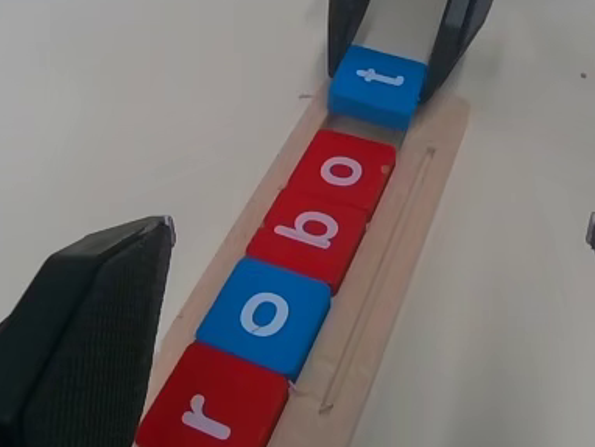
Ignore everything else; how wide is the letter blocks located at (298, 285) in meters? Return JSON.
Answer: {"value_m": 0.03}
What's the range from the camera to the letter blocks located at (298, 285) in meters? Return JSON.
Answer: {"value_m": 0.18}
